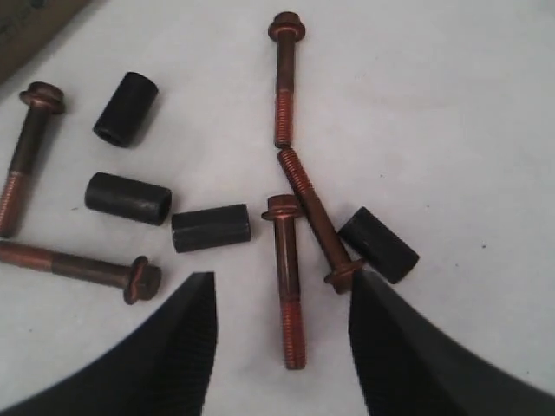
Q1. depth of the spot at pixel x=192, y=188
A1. The range from the camera to the spot at pixel x=192, y=188 is 22.5cm.

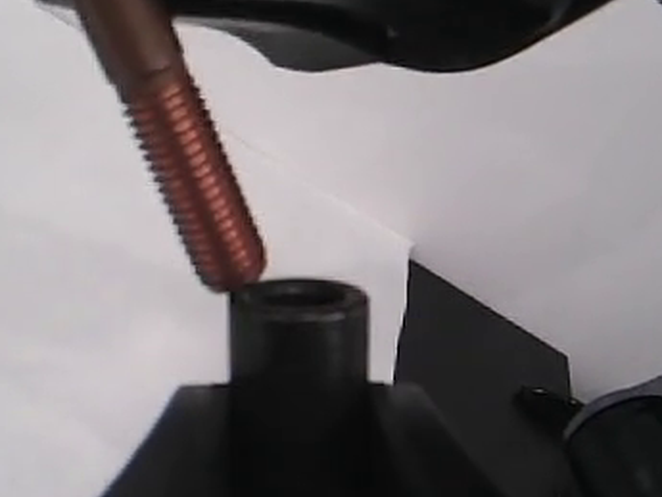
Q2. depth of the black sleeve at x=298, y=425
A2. The range from the camera to the black sleeve at x=298, y=425 is 10.6cm.

